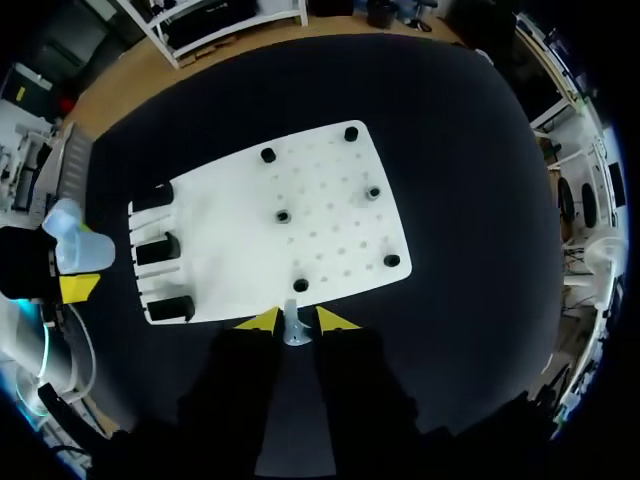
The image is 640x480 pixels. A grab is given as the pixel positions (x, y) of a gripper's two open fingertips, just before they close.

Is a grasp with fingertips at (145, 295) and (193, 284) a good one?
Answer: No

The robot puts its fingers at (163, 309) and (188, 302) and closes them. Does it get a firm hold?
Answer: No

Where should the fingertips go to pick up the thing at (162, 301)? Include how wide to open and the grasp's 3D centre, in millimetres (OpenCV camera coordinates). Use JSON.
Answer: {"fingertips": [[170, 286], [180, 326]], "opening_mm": 44, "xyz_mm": [-137, 76, 181]}

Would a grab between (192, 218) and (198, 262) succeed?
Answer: No

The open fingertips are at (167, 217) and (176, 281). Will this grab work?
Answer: Yes

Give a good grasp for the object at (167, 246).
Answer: [[160, 232], [167, 271]]

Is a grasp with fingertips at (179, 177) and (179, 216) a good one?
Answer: No

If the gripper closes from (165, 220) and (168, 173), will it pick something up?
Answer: Yes

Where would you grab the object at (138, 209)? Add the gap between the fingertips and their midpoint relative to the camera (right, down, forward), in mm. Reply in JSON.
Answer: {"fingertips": [[156, 183], [157, 219]], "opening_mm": 43, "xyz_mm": [-168, -37, 192]}

